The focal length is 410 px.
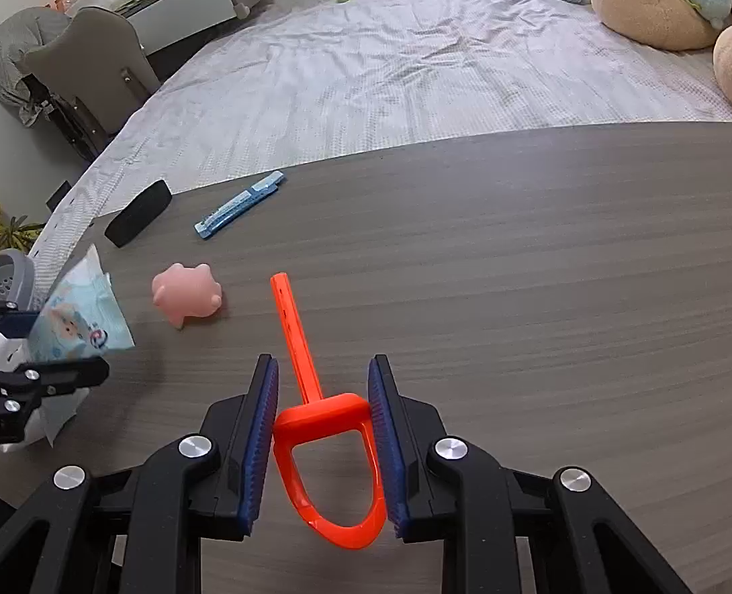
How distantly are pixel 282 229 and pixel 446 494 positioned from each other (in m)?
0.239

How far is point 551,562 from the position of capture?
0.192 ft

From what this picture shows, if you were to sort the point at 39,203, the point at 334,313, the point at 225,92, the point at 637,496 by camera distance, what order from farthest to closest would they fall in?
1. the point at 39,203
2. the point at 225,92
3. the point at 334,313
4. the point at 637,496

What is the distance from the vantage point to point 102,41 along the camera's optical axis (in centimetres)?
88.7

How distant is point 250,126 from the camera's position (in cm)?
62.2

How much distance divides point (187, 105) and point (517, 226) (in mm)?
865

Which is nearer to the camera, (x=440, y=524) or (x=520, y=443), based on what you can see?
(x=440, y=524)

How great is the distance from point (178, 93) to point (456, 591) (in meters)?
1.142

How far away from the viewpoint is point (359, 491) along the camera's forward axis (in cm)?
16.3

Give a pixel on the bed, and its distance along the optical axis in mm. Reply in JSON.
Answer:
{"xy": [420, 53], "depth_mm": 663}

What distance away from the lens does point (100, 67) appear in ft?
3.198

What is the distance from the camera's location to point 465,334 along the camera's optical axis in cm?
19.7

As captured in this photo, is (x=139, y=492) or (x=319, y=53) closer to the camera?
(x=139, y=492)

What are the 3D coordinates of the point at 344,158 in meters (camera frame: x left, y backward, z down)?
(0.016, -0.318, -0.110)

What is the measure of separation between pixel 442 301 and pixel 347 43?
807 mm

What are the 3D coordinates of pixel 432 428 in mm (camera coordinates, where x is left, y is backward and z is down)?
(-15, -88, 29)

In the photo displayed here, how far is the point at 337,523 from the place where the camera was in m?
0.156

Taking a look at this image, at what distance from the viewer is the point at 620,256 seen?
0.198 m
